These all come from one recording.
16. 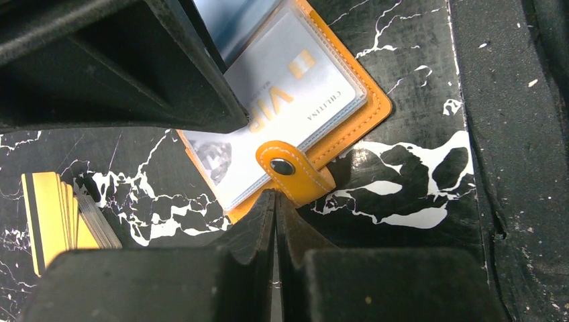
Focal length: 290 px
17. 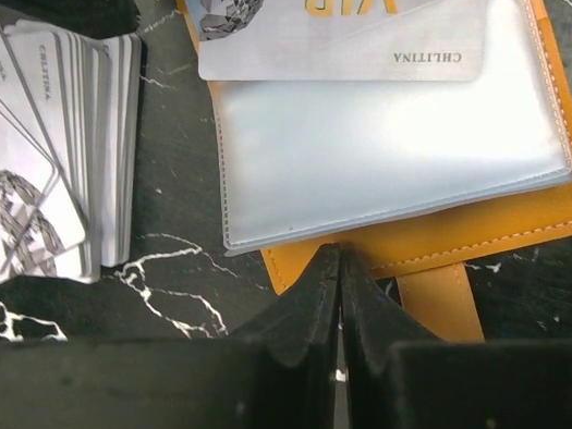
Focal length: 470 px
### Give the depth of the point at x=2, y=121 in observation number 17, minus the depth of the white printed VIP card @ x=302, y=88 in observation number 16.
0.049 m.

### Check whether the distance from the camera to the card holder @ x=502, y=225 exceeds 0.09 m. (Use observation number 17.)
Yes.

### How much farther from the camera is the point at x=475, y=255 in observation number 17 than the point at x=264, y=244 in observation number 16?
0.051 m.

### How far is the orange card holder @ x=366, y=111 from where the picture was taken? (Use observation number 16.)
Roughly 0.126 m.

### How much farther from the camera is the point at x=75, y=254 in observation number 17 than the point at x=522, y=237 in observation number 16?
0.061 m.

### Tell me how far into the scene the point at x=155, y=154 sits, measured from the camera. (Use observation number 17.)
Roughly 0.179 m.

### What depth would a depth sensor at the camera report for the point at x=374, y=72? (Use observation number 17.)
Roughly 0.125 m.

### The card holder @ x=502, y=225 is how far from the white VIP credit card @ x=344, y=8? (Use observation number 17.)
Roughly 0.076 m.

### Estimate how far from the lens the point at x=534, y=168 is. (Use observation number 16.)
Roughly 0.112 m.

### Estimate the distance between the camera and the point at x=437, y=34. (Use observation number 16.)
Roughly 0.114 m.

